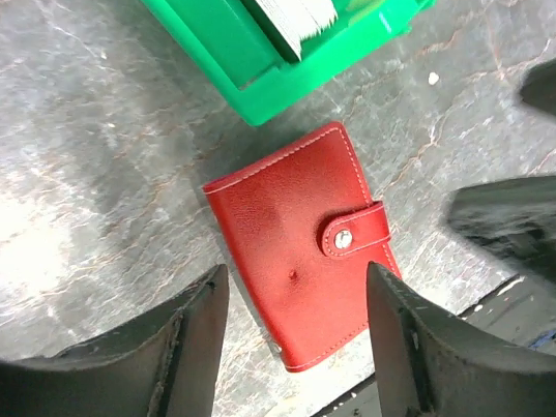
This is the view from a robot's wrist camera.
> Given 40 cm, is the spot at x=422, y=259 nearer the camera than that? (yes/no)
yes
> Given 10 cm, is the spot at x=505, y=40 nearer the camera than that? (yes/no)
no
> Given 20 cm, is the spot at x=483, y=195 nearer the camera than that? (yes/no)
yes
> Given 10 cm, is the spot at x=354, y=19 nearer the camera than that? (yes/no)
no
> Given 30 cm, is the spot at x=227, y=124 nearer the camera than that? (yes/no)
yes
> Given 6.5 cm, is the spot at x=230, y=38 nearer the camera than that? (yes/no)
no
